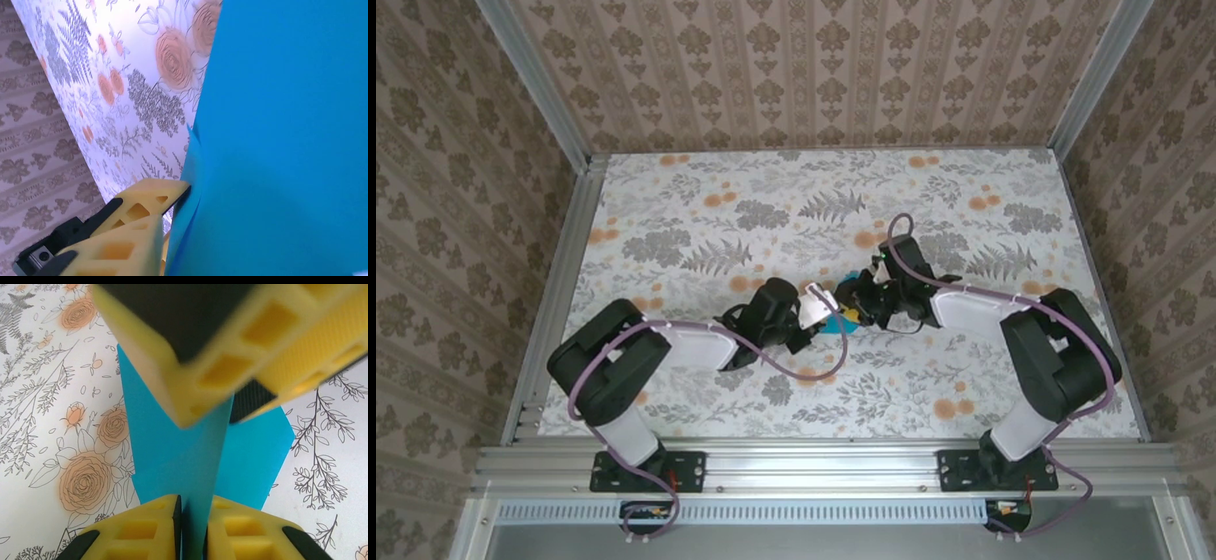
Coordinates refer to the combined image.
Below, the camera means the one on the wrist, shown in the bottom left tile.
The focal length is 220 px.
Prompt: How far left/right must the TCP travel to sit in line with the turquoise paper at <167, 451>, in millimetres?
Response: 13 millimetres left.

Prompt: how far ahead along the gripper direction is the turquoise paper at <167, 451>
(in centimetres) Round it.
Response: ~4 centimetres.

